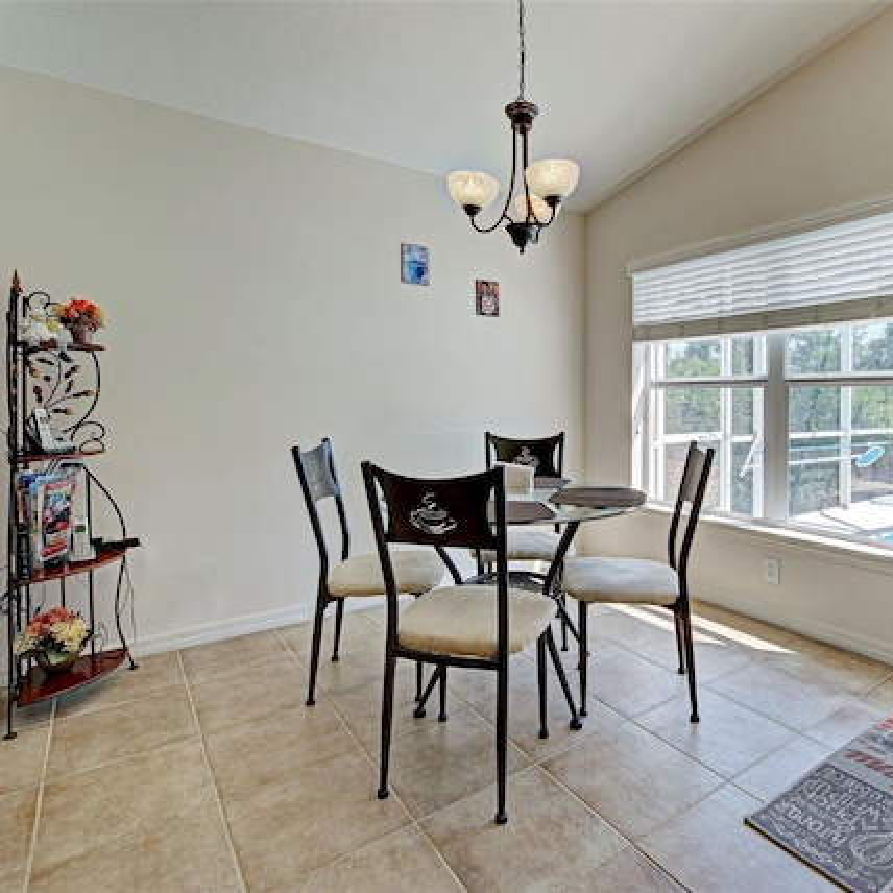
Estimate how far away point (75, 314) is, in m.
2.33
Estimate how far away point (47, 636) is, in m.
2.32
